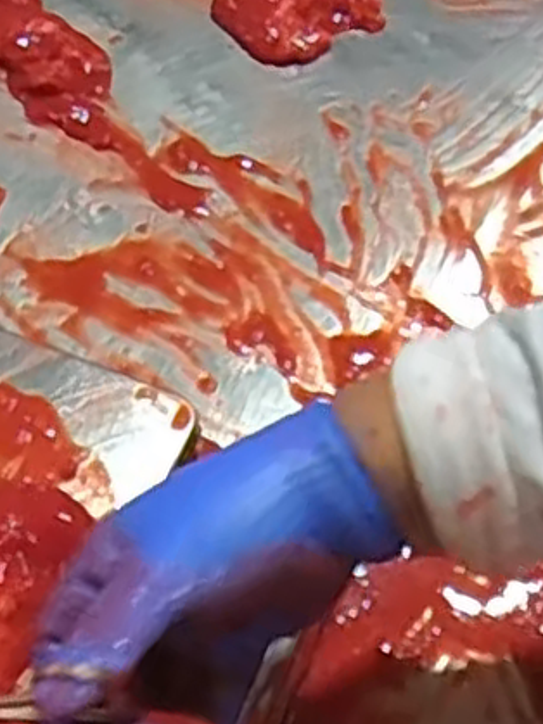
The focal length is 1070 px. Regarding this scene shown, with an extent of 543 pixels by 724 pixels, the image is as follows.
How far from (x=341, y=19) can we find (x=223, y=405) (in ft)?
1.098

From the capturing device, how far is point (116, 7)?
2.654 feet

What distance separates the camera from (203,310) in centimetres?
67.9

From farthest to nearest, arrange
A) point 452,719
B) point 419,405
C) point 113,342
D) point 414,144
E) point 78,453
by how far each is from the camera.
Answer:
1. point 414,144
2. point 113,342
3. point 452,719
4. point 78,453
5. point 419,405

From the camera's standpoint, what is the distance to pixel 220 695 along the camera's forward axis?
1.402ft

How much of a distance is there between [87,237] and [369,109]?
0.225m

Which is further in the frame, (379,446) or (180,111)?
(180,111)

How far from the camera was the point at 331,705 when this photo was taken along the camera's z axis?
55.3cm

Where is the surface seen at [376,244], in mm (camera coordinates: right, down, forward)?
(68, -77, 699)

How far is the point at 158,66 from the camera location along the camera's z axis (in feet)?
2.573

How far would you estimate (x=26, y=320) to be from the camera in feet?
2.229

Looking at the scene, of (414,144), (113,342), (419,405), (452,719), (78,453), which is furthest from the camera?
(414,144)

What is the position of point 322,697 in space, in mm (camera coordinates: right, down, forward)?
(25, 169, 555)

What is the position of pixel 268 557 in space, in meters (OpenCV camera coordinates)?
(-0.001, 0.069, 0.385)

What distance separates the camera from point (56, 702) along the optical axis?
35.7 centimetres

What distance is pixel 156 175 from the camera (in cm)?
74.0

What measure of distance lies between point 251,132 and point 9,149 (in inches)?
6.91

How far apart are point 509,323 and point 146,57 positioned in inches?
18.97

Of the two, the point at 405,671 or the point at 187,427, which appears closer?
the point at 187,427

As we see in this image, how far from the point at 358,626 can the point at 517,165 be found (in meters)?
0.333

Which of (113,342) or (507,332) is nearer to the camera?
(507,332)

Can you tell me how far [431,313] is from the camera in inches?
26.25

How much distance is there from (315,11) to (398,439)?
504 millimetres
